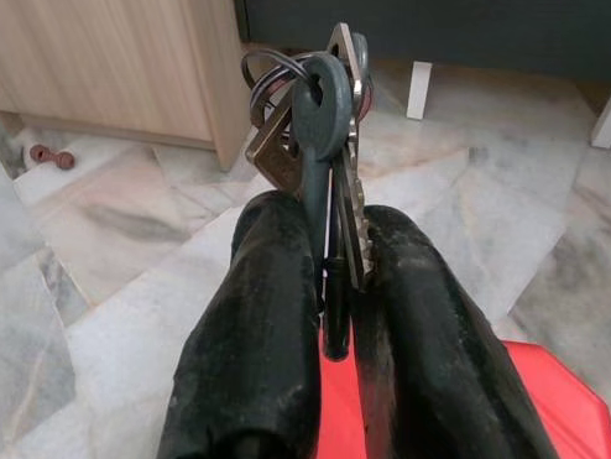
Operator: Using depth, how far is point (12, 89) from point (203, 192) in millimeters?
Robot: About 454 millimetres apart.
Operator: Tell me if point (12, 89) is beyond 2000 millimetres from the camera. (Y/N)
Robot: N
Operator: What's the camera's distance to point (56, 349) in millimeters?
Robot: Roughly 830 millimetres.
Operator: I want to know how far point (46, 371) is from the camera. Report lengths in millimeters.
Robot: 809 millimetres.
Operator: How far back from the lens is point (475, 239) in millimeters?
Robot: I'd estimate 935 millimetres.
